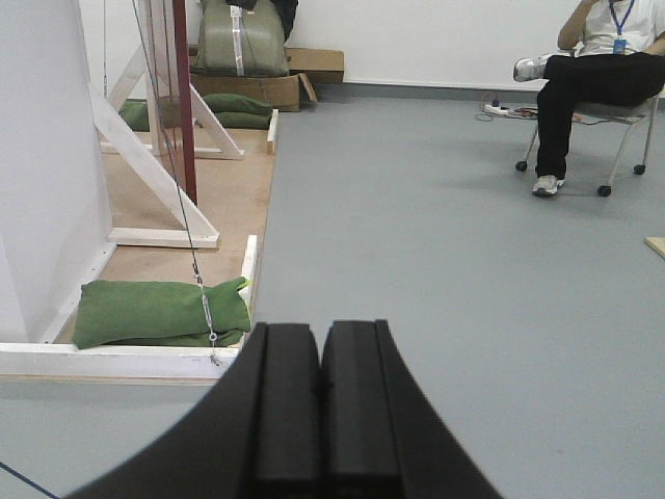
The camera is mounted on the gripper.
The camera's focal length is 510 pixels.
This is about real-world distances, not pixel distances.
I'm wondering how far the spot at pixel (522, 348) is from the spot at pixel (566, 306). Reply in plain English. The spot at pixel (566, 306) and the spot at pixel (522, 348) sit about 0.33 m from each other.
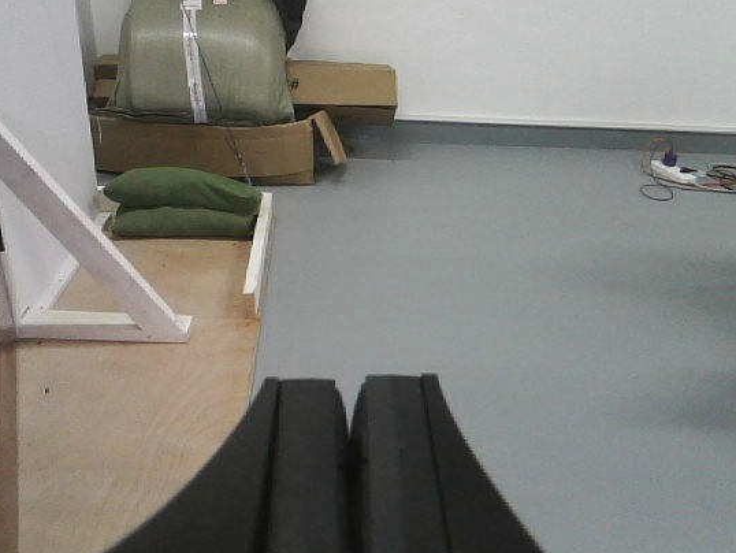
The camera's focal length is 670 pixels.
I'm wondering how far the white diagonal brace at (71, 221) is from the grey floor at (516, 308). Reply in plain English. The grey floor at (516, 308) and the white diagonal brace at (71, 221) sit about 1.17 m from each other.
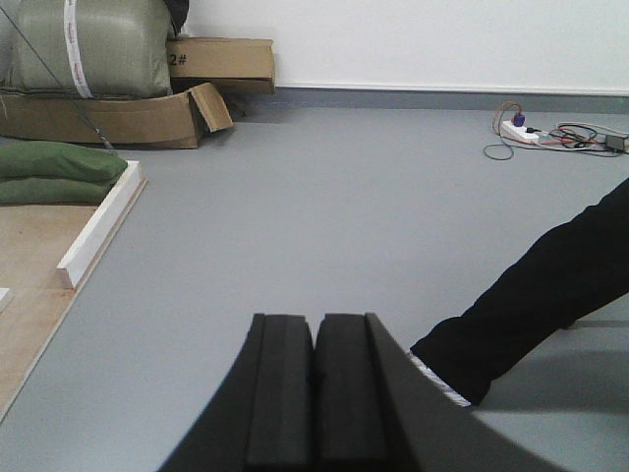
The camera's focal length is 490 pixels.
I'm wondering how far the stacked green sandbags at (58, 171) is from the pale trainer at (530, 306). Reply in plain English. The pale trainer at (530, 306) and the stacked green sandbags at (58, 171) sit about 1.57 m from each other.
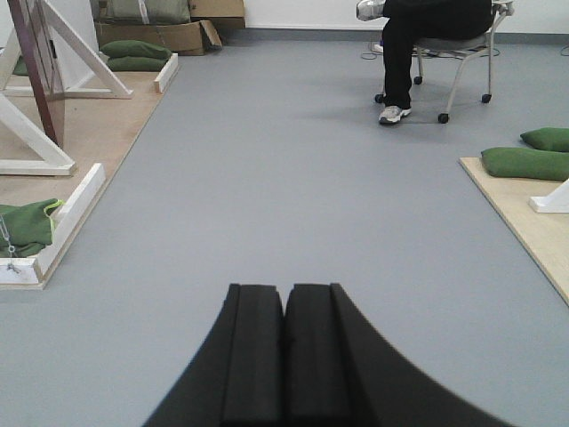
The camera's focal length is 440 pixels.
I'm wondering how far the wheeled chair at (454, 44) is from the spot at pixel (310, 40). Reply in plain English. The spot at pixel (310, 40) and the wheeled chair at (454, 44) sit about 1.95 m from each other.
